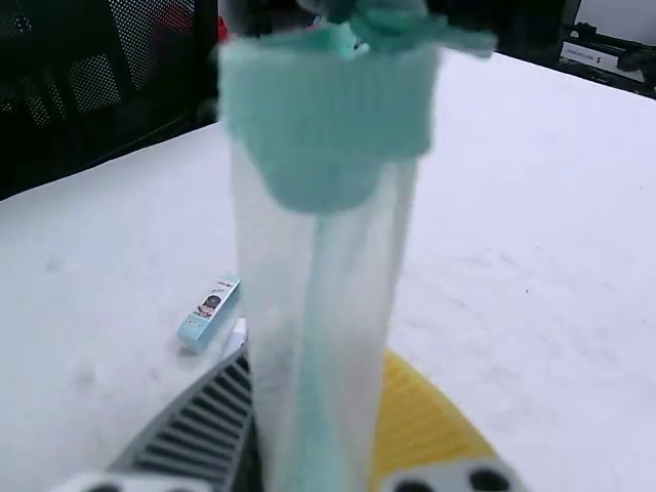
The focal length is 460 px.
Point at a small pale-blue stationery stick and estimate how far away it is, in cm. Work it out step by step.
Pixel: (211, 313)
Edges: (200, 304), (223, 322)
Apparent size = √((223 − 200)² + (322 − 304)²) = 29 px
Real size ≈ 1.8 cm
Distance from the camera = focal length × real size / apparent size = 460 × 1.8 / 29 = 28.6 cm
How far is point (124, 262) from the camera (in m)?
0.344
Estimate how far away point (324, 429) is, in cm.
12.3
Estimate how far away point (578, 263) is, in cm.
34.0
